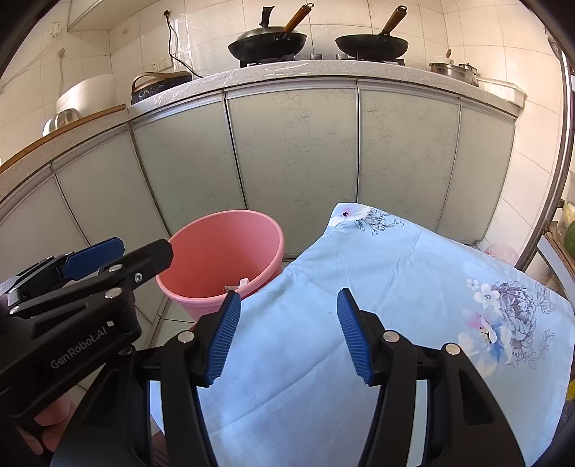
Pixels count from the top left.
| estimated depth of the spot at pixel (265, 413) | 16.1 centimetres |
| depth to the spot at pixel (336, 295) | 26.6 centimetres |
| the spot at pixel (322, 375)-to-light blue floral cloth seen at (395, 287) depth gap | 7.2 centimetres |
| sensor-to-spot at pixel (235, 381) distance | 18.8 centimetres |
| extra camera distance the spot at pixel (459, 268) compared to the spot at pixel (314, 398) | 8.9 centimetres |
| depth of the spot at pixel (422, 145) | 61.1 centimetres |
